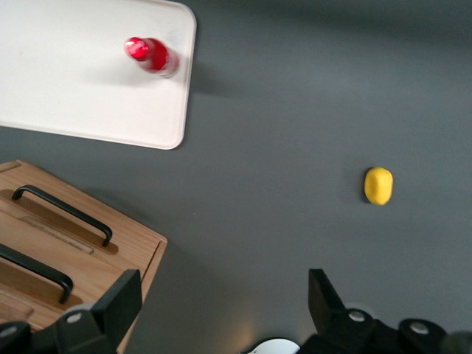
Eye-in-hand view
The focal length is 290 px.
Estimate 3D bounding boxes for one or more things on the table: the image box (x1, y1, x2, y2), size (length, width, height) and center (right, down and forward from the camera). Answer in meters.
- yellow lemon: [364, 167, 393, 206]; [0.077, 0.045, 0.047]; [0.301, 0.015, 0.600] m

